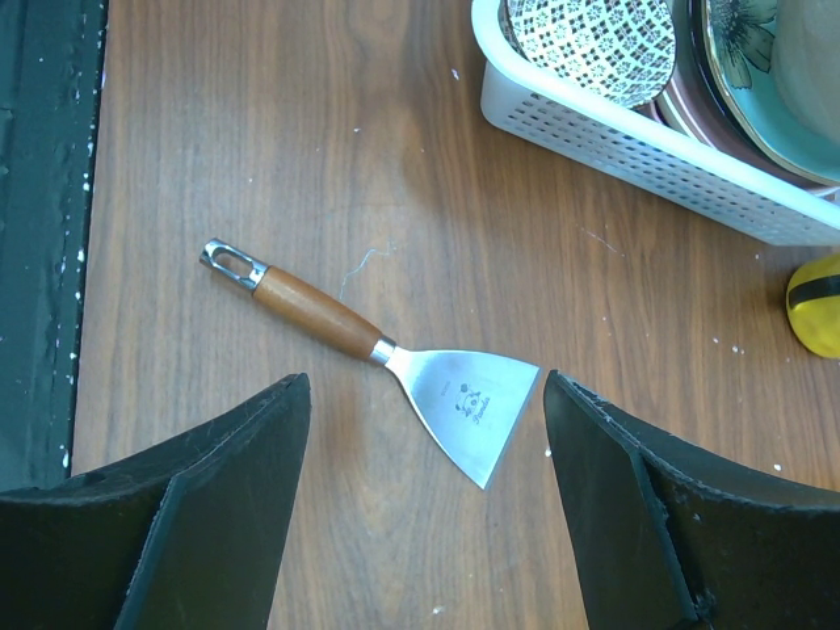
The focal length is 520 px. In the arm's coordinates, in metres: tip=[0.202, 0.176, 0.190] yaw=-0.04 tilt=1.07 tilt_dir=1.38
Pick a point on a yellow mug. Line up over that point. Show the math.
Yellow mug: pixel (815, 282)
Spot straight below the gripper: (353, 400)
Offset right in the image: about 0.309 m
Offset up in the image: about 0.080 m
Image right, in the arm's axes = (cos(yaw), sin(yaw)) = (cos(-0.04), sin(-0.04)) = (0.999, -0.040)
Image up, in the arm's axes = (-sin(yaw), cos(yaw)) = (0.040, 0.999)
Move = offset right * image right + offset up * image up = 0.309 * (0.999, -0.040) + 0.080 * (0.040, 0.999) = (0.312, 0.068) m
New position = tip + move = (0.202, 0.176) + (0.312, 0.068) = (0.514, 0.244) m
Distance to move = sqrt(0.312^2 + 0.068^2) = 0.319 m
Lined up before moving (within 0.02 m)? 0.319 >= 0.02, so no
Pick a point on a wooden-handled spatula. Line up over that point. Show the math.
Wooden-handled spatula: pixel (467, 397)
Spot straight below the gripper: (353, 400)
Offset right in the image: about 0.074 m
Offset up in the image: about 0.003 m
Image right, in the arm's axes = (cos(yaw), sin(yaw)) = (cos(-0.04), sin(-0.04)) = (0.999, -0.040)
Image up, in the arm's axes = (-sin(yaw), cos(yaw)) = (0.040, 0.999)
Move = offset right * image right + offset up * image up = 0.074 * (0.999, -0.040) + 0.003 * (0.040, 0.999) = (0.074, 0.000) m
New position = tip + move = (0.202, 0.176) + (0.074, 0.000) = (0.276, 0.176) m
Distance to move = sqrt(0.074^2 + 0.000^2) = 0.074 m
Lined up before moving (within 0.02 m)? 0.074 >= 0.02, so no
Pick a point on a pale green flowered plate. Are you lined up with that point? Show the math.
Pale green flowered plate: pixel (739, 26)
Spot straight below the gripper: (353, 400)
Offset right in the image: about 0.230 m
Offset up in the image: about 0.237 m
Image right, in the arm's axes = (cos(yaw), sin(yaw)) = (cos(-0.04), sin(-0.04)) = (0.999, -0.040)
Image up, in the arm's axes = (-sin(yaw), cos(yaw)) = (0.040, 0.999)
Move = offset right * image right + offset up * image up = 0.230 * (0.999, -0.040) + 0.237 * (0.040, 0.999) = (0.239, 0.228) m
New position = tip + move = (0.202, 0.176) + (0.239, 0.228) = (0.441, 0.404) m
Distance to move = sqrt(0.239^2 + 0.228^2) = 0.330 m
Lined up (within 0.02 m)? 0.330 >= 0.02, so no
